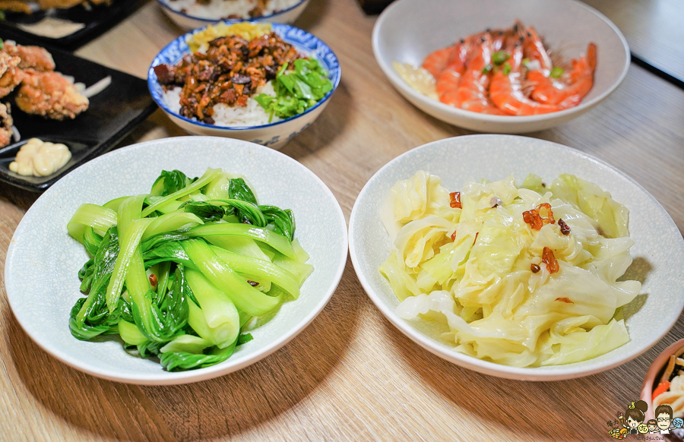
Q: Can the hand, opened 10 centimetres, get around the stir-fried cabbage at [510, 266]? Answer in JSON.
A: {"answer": false}
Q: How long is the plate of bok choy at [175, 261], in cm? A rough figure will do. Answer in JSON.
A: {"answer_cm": 20}
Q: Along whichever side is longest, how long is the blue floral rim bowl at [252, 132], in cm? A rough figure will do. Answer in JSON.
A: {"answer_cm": 14}
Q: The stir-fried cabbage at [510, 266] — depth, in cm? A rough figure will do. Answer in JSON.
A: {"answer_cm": 34}
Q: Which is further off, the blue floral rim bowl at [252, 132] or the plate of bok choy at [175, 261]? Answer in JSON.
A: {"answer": "blue floral rim bowl"}
